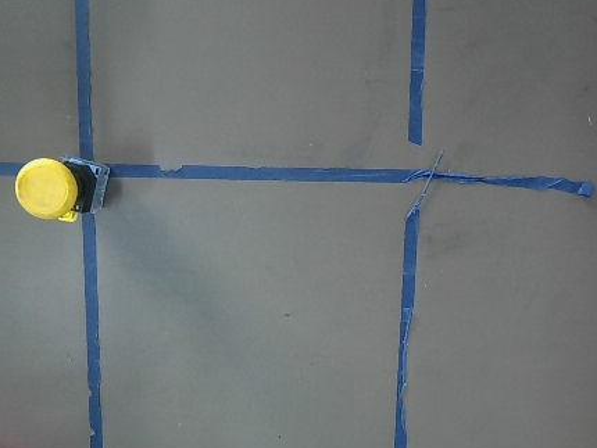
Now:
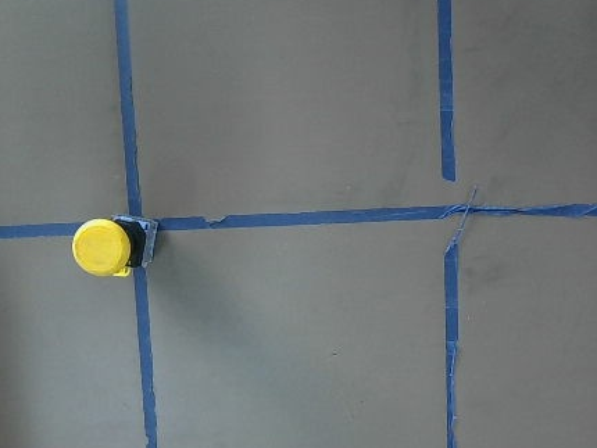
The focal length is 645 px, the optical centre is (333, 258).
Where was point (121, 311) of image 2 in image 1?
[68, 258]
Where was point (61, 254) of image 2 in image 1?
[4, 194]
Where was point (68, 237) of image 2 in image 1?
[11, 176]
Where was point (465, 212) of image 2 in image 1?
[429, 178]
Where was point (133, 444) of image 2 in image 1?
[75, 396]
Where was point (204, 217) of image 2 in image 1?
[160, 165]
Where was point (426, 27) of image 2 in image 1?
out of view
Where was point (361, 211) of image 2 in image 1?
[323, 170]
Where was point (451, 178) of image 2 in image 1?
[418, 141]
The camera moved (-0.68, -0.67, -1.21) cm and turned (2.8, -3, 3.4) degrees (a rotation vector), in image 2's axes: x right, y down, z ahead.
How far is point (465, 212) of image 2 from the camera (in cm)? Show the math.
Match in image 1: (429, 178)
Lens distortion: small
Without the rotation = (429, 178) rotated by (-2.8, 3, -3.4) degrees = (459, 203)
Shift in y = 203 − 212 = -9 px, too small to triangulate
Estimated depth ≈ 48.8 cm
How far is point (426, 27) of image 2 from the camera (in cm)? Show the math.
Match in image 1: out of view, so can't triangulate
Estimated depth ≈ 47.3 cm
